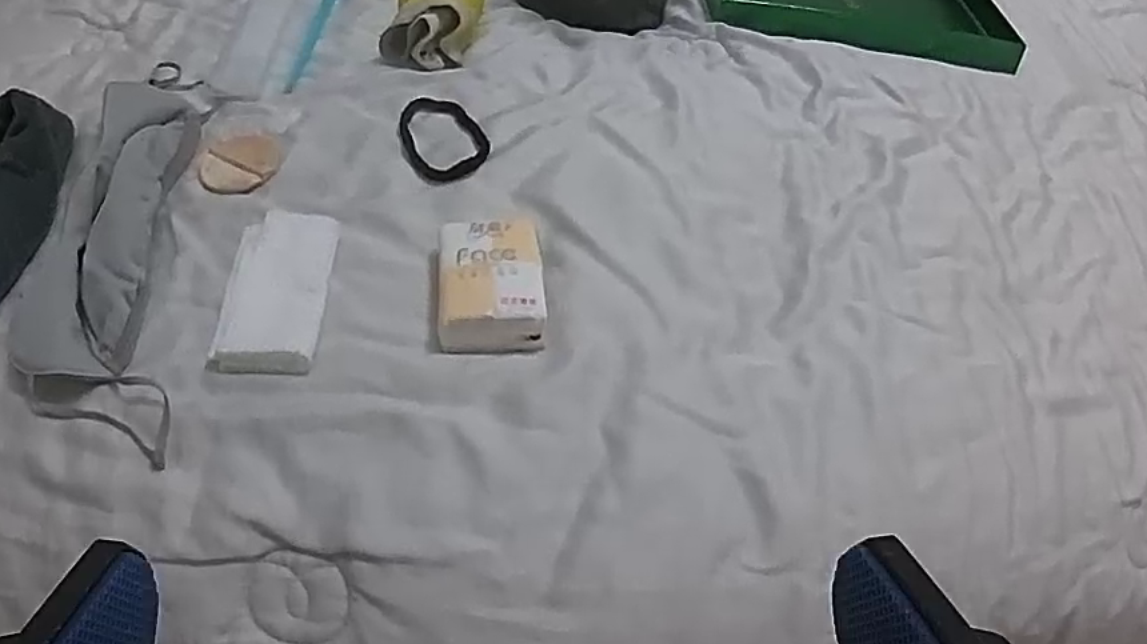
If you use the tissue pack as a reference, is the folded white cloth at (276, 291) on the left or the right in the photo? left
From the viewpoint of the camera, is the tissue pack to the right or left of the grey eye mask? right
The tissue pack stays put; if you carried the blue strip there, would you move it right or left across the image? right
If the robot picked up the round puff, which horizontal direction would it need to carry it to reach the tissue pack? right
